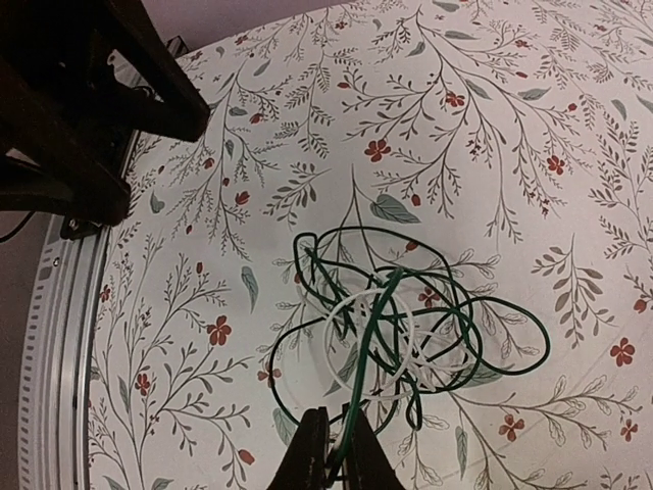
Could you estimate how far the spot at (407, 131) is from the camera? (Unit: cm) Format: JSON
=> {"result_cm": 23.8}
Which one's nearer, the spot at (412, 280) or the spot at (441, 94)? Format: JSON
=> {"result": "spot at (412, 280)"}
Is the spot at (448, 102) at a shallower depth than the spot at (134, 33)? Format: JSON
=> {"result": false}
